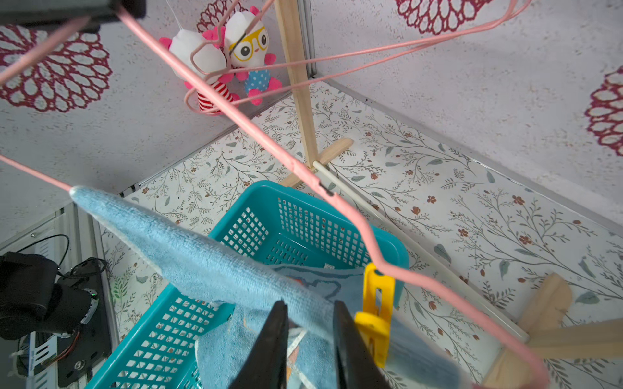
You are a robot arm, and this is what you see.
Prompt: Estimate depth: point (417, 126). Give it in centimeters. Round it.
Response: 55 centimeters

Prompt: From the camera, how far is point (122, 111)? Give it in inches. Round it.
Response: 21 inches

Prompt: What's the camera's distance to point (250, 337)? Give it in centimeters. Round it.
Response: 26 centimeters

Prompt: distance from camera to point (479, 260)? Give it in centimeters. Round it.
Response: 35 centimeters

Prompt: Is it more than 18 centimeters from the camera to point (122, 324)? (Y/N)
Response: Y

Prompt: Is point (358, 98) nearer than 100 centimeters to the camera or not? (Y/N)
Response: Y

